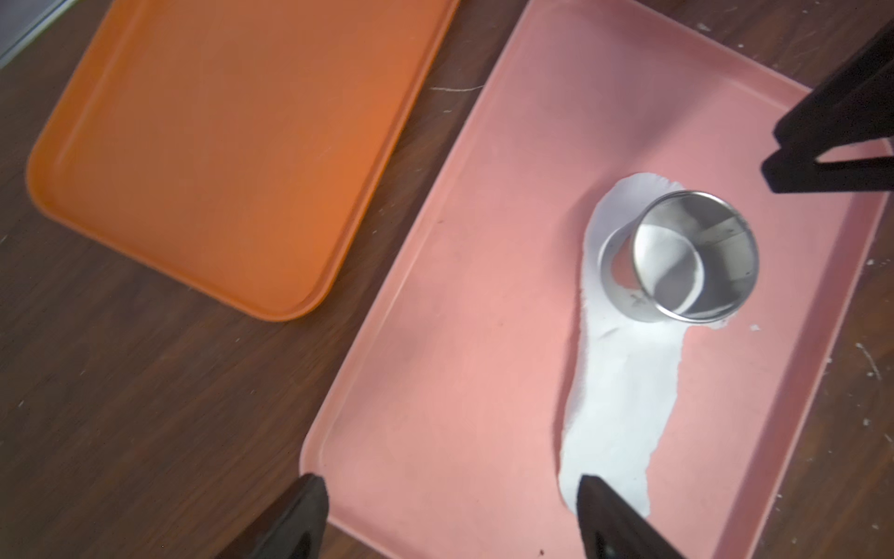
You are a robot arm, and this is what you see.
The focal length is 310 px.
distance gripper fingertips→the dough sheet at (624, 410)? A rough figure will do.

16 centimetres away.

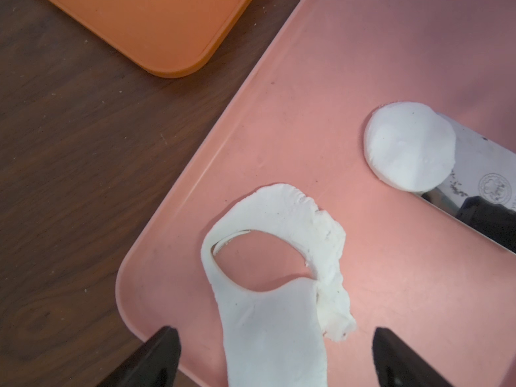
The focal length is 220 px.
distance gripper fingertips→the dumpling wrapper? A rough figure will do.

15 centimetres away.

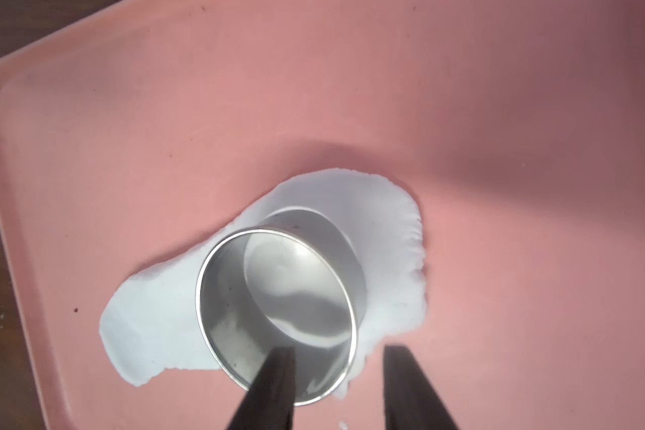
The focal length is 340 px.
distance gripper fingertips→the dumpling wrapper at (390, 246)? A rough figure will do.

8 centimetres away.

